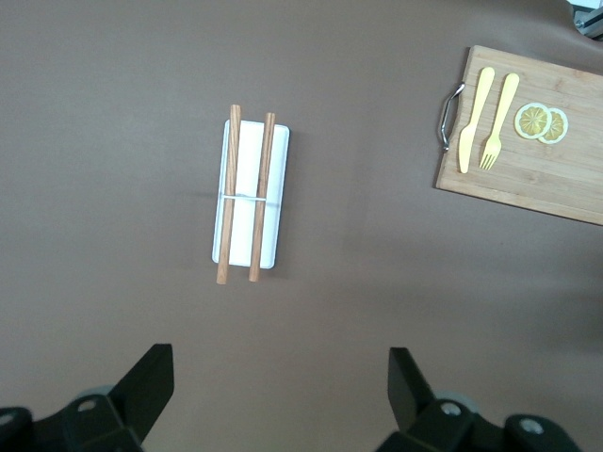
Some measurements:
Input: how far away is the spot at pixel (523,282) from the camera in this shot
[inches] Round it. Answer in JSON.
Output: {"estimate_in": 26}
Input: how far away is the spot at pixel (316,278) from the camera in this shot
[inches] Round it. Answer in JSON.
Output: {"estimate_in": 25}
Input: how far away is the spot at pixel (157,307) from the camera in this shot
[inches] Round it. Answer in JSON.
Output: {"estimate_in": 25}
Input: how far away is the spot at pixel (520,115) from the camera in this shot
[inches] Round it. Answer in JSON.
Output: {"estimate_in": 24}
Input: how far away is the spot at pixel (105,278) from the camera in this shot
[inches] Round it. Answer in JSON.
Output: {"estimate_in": 24}
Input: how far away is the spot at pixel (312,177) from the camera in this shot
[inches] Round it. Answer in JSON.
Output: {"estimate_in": 24}
